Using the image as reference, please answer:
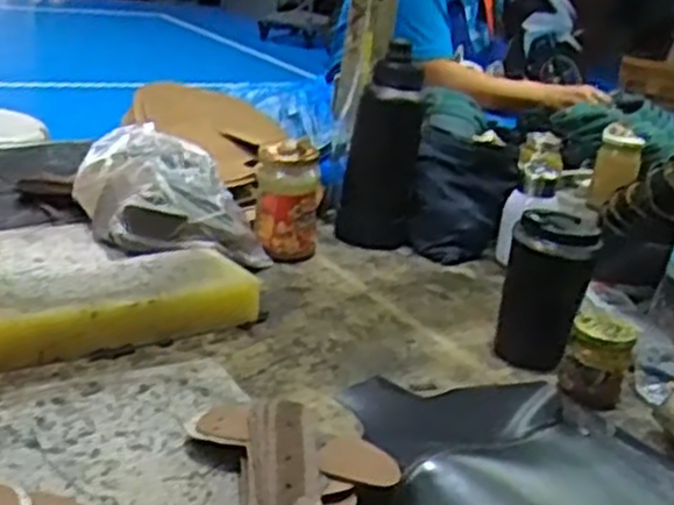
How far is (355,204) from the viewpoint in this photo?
116.6 centimetres

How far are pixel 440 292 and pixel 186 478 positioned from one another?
52.3cm

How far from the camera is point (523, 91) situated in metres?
1.629

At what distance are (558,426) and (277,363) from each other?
0.263 m

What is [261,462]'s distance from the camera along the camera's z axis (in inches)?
20.87

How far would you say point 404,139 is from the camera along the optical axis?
1.098m

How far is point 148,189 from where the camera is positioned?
2.953ft

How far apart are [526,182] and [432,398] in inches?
15.73

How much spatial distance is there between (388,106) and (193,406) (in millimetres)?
563

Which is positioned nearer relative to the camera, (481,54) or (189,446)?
(189,446)

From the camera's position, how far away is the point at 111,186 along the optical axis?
0.929m

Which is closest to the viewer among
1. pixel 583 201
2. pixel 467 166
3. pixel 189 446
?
pixel 189 446

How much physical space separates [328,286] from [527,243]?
0.869 ft

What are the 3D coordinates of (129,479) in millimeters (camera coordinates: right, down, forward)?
(-132, 144, 554)

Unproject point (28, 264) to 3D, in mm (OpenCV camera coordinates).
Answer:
(-298, 12, 842)

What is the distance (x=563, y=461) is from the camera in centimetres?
65.2

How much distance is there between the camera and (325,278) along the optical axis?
1.018m

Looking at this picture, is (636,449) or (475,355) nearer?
(636,449)

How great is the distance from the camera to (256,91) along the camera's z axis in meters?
1.329

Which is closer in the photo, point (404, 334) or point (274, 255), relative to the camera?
point (404, 334)

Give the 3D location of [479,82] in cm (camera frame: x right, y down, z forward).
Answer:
(25.7, -30.8, 158.4)

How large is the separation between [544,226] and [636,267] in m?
0.173

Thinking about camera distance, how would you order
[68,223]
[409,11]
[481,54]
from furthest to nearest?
[481,54], [409,11], [68,223]
